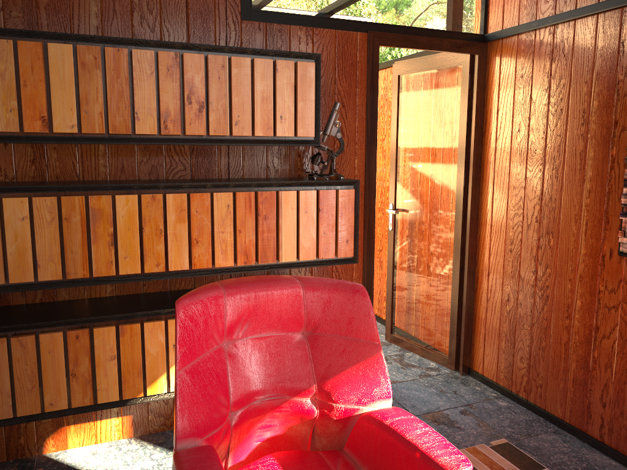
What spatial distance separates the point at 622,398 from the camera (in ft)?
7.71

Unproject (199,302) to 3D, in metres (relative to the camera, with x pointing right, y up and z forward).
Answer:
(-0.30, -0.18, 1.43)

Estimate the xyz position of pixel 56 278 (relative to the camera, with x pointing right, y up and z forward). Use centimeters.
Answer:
(-96, -16, 202)

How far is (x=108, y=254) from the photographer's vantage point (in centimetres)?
208

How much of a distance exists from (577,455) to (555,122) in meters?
1.53

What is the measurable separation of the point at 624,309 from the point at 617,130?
0.77 metres

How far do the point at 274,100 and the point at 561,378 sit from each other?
6.25 ft

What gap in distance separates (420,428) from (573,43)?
6.54 ft

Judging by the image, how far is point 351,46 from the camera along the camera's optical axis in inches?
106

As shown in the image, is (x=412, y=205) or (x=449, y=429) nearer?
(x=449, y=429)

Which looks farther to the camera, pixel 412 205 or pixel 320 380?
pixel 412 205

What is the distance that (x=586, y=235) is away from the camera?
8.11 feet

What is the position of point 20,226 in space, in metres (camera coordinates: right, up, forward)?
(-1.05, 0.03, 1.95)

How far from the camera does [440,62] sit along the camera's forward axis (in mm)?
3231

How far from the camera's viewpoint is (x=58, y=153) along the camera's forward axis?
225 centimetres

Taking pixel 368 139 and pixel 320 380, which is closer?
pixel 320 380

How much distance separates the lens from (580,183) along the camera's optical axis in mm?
2489

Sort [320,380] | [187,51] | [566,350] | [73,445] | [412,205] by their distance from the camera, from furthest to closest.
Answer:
[412,205] → [566,350] → [73,445] → [187,51] → [320,380]

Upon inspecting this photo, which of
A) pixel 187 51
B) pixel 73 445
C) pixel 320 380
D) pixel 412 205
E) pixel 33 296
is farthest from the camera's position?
pixel 412 205

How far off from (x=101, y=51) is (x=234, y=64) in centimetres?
50

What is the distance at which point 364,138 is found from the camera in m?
2.79

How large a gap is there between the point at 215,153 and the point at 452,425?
1.75 m

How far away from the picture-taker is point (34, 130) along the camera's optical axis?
1926 mm
